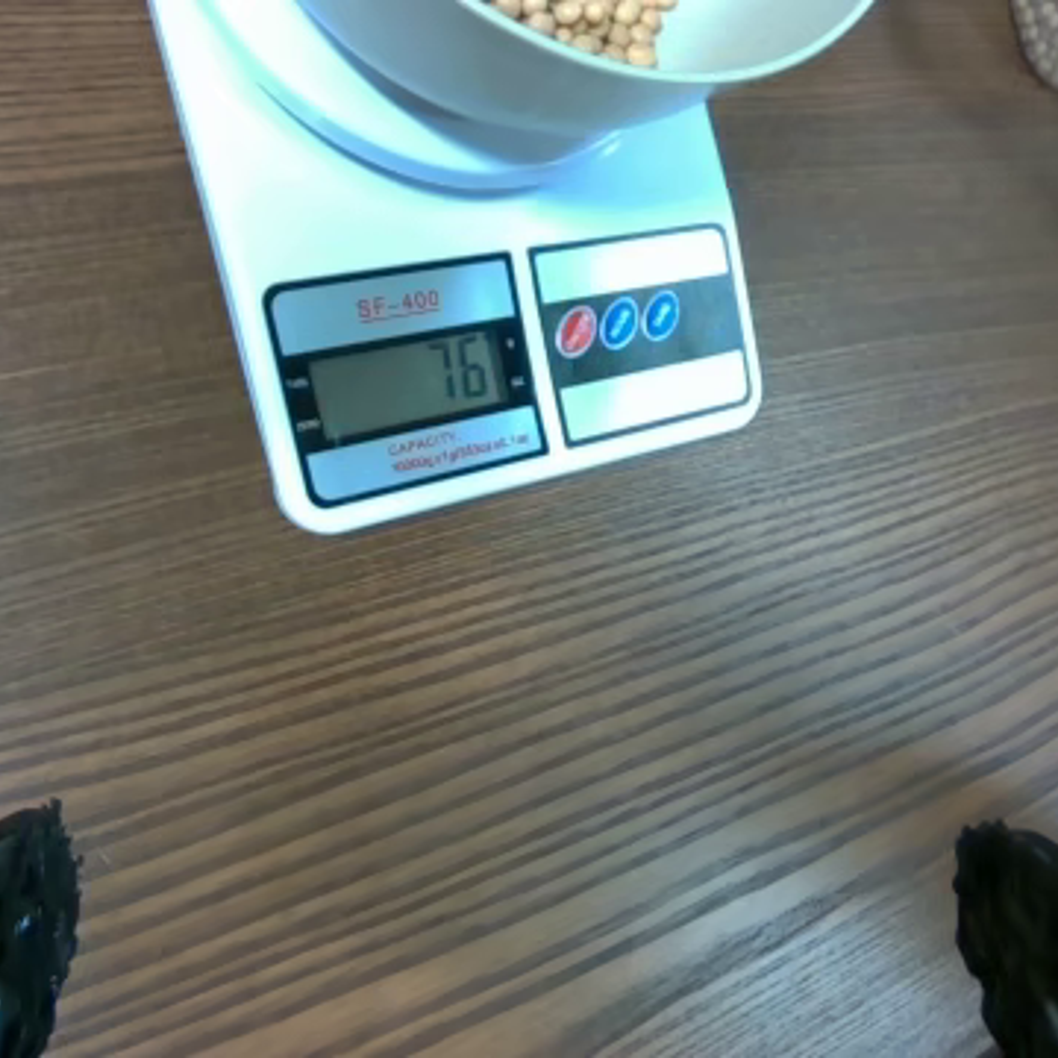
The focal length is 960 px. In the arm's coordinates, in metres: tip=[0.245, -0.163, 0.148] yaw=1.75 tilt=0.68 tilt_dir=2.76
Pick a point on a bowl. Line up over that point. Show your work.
Bowl: pixel (442, 45)
Where the gripper would land: (283, 725)
Error right in the picture: about 0.012 m
Error up in the picture: about 0.137 m
Picture right, in the arm's axes = (cos(yaw), sin(yaw)) = (cos(1.75), sin(1.75)) = (-0.178, 0.984)
Picture up, in the arm's axes = (-sin(yaw), cos(yaw)) = (-0.984, -0.178)
Move = error right * picture right + error up * picture up = 0.012 * (-0.178, 0.984) + 0.137 * (-0.984, -0.178) = (-0.137, -0.013) m
Goal = tip + move = (0.245, -0.163) + (-0.137, -0.013) = (0.108, -0.176) m
Length of the move = sqrt((-0.137)^2 + (-0.013)^2) = 0.138 m
Lined up already (within 0.02 m)? 0.138 >= 0.02, so no
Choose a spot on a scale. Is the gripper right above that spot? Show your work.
Scale: pixel (489, 283)
Where the gripper would land: (283, 725)
Error right in the picture: about 0.046 m
Error up in the picture: about 0.117 m
Picture right, in the arm's axes = (cos(yaw), sin(yaw)) = (cos(1.75), sin(1.75)) = (-0.178, 0.984)
Picture up, in the arm's axes = (-sin(yaw), cos(yaw)) = (-0.984, -0.178)
Move = error right * picture right + error up * picture up = 0.046 * (-0.178, 0.984) + 0.117 * (-0.984, -0.178) = (-0.123, 0.024) m
Goal = tip + move = (0.245, -0.163) + (-0.123, 0.024) = (0.122, -0.139) m
Length of the move = sqrt((-0.123)^2 + 0.024^2) = 0.125 m
Lined up (within 0.02 m)? 0.125 >= 0.02, so no
